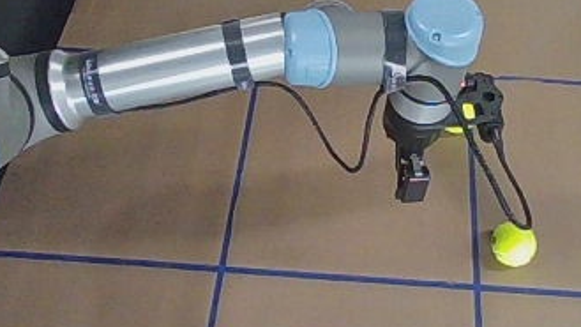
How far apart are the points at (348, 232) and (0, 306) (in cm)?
54.0
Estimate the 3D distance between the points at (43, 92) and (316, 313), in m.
0.516
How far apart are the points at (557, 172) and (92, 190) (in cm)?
79.0
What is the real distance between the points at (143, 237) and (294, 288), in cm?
26.0
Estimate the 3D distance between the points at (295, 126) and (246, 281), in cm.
28.9
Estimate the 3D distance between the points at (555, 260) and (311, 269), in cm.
38.4
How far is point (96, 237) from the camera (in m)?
1.053
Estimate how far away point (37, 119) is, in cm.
71.4
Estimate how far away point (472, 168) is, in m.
1.123
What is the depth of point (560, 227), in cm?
106.0
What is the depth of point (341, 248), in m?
1.040
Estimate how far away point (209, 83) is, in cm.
75.2
